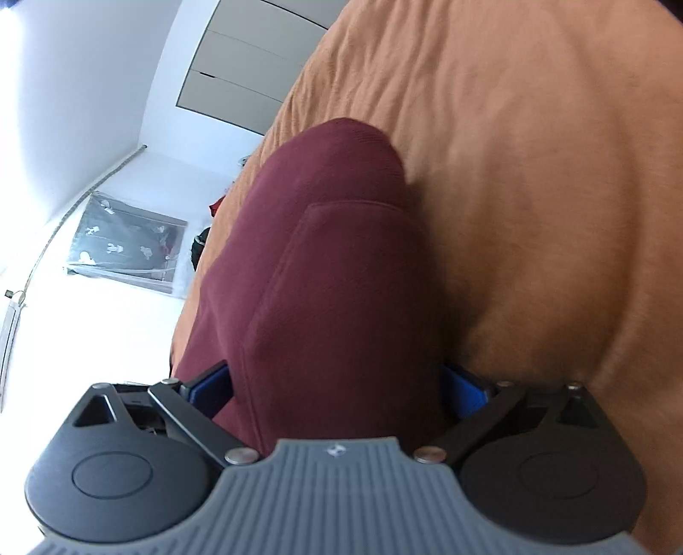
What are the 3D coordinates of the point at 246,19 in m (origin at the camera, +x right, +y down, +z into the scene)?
(-0.758, -2.158, 1.823)

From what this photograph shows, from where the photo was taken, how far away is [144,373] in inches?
77.68

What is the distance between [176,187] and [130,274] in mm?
1104

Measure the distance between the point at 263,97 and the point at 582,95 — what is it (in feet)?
10.149

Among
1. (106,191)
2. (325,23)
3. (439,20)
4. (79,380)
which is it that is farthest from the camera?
(106,191)

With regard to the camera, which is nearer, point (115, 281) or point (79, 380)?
point (79, 380)

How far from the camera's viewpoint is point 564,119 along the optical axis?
95 mm

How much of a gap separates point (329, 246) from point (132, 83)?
3.111m

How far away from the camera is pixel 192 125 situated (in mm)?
2695

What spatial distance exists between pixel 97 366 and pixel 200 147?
7.821 ft

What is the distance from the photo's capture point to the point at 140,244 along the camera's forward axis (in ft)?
7.931

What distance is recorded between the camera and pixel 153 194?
2683 millimetres

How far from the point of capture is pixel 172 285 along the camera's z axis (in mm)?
2452

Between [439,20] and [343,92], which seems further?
[343,92]

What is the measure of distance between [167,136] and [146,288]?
5.501 ft

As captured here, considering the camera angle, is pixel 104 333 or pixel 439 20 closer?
pixel 439 20

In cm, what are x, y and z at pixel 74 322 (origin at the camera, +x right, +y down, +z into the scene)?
(-200.3, 27.5, 178.0)

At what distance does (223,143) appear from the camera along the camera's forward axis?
2950 millimetres

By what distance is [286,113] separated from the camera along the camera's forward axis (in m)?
0.368

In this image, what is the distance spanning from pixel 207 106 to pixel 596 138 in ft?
10.720

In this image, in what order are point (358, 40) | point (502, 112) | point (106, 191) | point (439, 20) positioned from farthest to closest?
point (106, 191)
point (358, 40)
point (439, 20)
point (502, 112)

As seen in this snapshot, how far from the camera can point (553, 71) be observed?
0.324 ft

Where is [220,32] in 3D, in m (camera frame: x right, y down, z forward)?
(-1.004, -2.112, 1.890)
